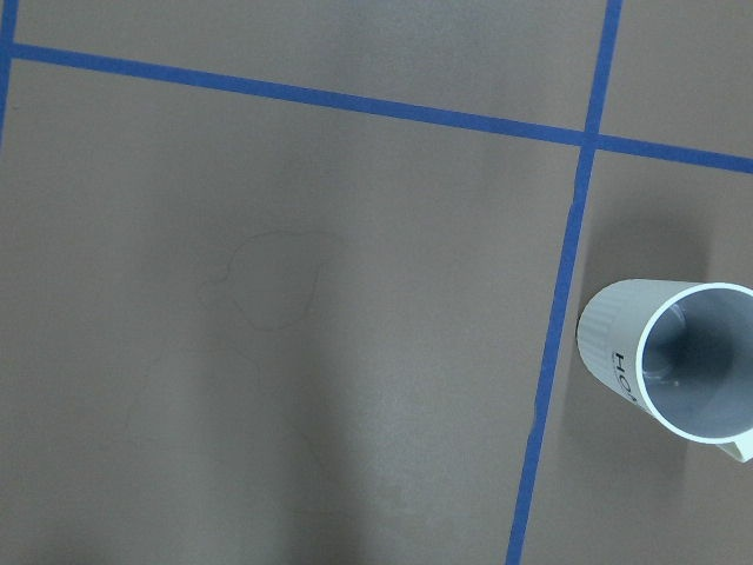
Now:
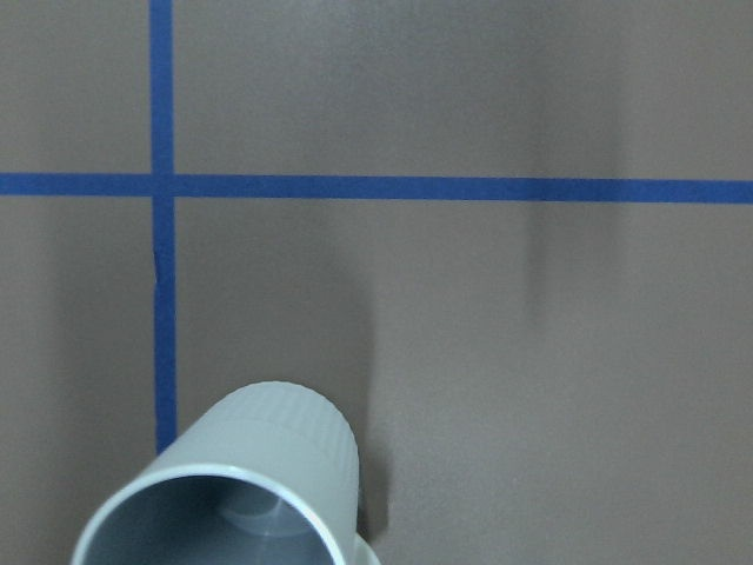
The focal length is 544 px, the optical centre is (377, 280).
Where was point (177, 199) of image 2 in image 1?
[596, 151]
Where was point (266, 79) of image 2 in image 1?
[670, 81]
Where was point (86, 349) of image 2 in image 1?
[515, 242]
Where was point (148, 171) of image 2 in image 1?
[581, 129]
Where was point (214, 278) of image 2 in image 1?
[611, 206]
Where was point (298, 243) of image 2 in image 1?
[671, 190]
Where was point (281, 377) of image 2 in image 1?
[643, 279]
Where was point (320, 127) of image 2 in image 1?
[699, 117]
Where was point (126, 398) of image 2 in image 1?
[535, 279]
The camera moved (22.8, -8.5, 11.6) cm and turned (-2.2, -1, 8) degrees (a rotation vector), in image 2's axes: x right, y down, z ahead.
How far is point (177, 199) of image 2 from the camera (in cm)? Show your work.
In image 1: (596, 151)
Lens distortion: small
Corrected for the turn = (596, 151) rotated by (2.2, 1, -8) degrees = (588, 97)
Shift in x = 588 - 177 = 411 px
Pixels from centre = 588 - 377 = 211 px
Depth = (focal length * move right - pixels from centre * move ahead) / shift = (544 * 22.8 - 211 * 11.6) / 411 = (12403.2 - 2447.6) / 411 = 9955.6 / 411 = 24.2 cm
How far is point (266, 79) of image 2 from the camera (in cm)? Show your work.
In image 1: (670, 81)
Lens distortion: small
Corrected for the turn = (670, 81) rotated by (2.2, 1, -8) degrees = (654, 14)
Shift in x = 654 - 266 = 388 px
Pixels from centre = 654 - 377 = 277 px
Depth = (focal length * move right - pixels from centre * move ahead) / shift = (544 * 22.8 - 277 * 11.6) / 388 = (12403.2 - 3213.2) / 388 = 9190 / 388 = 23.7 cm
